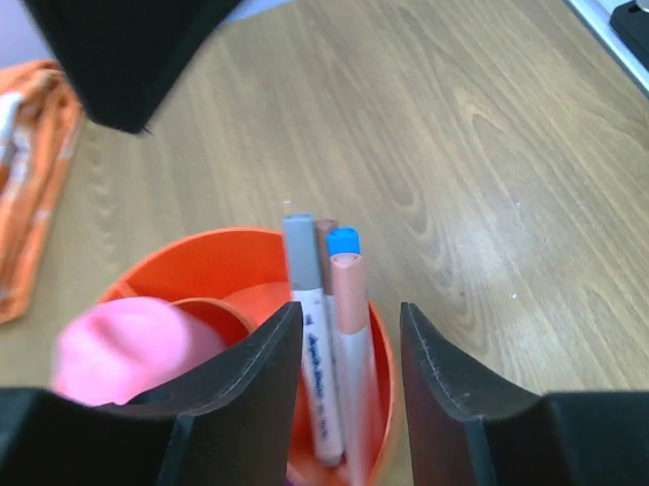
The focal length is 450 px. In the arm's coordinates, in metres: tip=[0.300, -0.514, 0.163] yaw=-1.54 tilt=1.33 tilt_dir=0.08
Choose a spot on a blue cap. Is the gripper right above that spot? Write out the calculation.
Blue cap: at (342, 240)
Where the gripper would land: (369, 340)
Offset right in the image ~ -0.006 m
Offset up in the image ~ 0.032 m
Image right, in the arm's axes = (cos(yaw), sin(yaw)) = (cos(-1.54), sin(-1.54)) = (0.031, -1.000)
Image up, in the arm's axes = (-sin(yaw), cos(yaw)) = (1.000, 0.031)
Move = offset right * image right + offset up * image up = -0.006 * (0.031, -1.000) + 0.032 * (1.000, 0.031) = (0.032, 0.007) m
Target = tip + move = (0.300, -0.514) + (0.032, 0.007) = (0.332, -0.507) m
Distance to move = sqrt(0.032**2 + 0.007**2) = 0.033 m
Lined up (within 0.02 m)? 0.033 >= 0.02, so no
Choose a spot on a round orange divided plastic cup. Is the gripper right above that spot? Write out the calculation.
Round orange divided plastic cup: at (225, 268)
Where the gripper would land: (369, 340)
Offset right in the image ~ -0.084 m
Offset up in the image ~ 0.052 m
Image right, in the arm's axes = (cos(yaw), sin(yaw)) = (cos(-1.54), sin(-1.54)) = (0.031, -1.000)
Image up, in the arm's axes = (-sin(yaw), cos(yaw)) = (1.000, 0.031)
Move = offset right * image right + offset up * image up = -0.084 * (0.031, -1.000) + 0.052 * (1.000, 0.031) = (0.049, 0.086) m
Target = tip + move = (0.300, -0.514) + (0.049, 0.086) = (0.349, -0.428) m
Distance to move = sqrt(0.049**2 + 0.086**2) = 0.099 m
Lined up (within 0.02 m)? 0.099 >= 0.02, so no
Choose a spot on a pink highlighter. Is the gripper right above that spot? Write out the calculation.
Pink highlighter: at (126, 346)
Where the gripper would land: (369, 340)
Offset right in the image ~ -0.060 m
Offset up in the image ~ -0.016 m
Image right, in the arm's axes = (cos(yaw), sin(yaw)) = (cos(-1.54), sin(-1.54)) = (0.031, -1.000)
Image up, in the arm's axes = (-sin(yaw), cos(yaw)) = (1.000, 0.031)
Move = offset right * image right + offset up * image up = -0.060 * (0.031, -1.000) + (-0.016) * (1.000, 0.031) = (-0.018, 0.060) m
Target = tip + move = (0.300, -0.514) + (-0.018, 0.060) = (0.282, -0.454) m
Distance to move = sqrt((-0.018)**2 + 0.060**2) = 0.063 m
Lined up (within 0.02 m)? 0.063 >= 0.02, so no
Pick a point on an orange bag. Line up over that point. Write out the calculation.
Orange bag: at (39, 105)
Where the gripper would land: (369, 340)
Offset right in the image ~ -0.284 m
Offset up in the image ~ 0.222 m
Image right, in the arm's axes = (cos(yaw), sin(yaw)) = (cos(-1.54), sin(-1.54)) = (0.031, -1.000)
Image up, in the arm's axes = (-sin(yaw), cos(yaw)) = (1.000, 0.031)
Move = offset right * image right + offset up * image up = -0.284 * (0.031, -1.000) + 0.222 * (1.000, 0.031) = (0.213, 0.291) m
Target = tip + move = (0.300, -0.514) + (0.213, 0.291) = (0.513, -0.223) m
Distance to move = sqrt(0.213**2 + 0.291**2) = 0.361 m
Already lined up (within 0.02 m)? 0.361 >= 0.02, so no
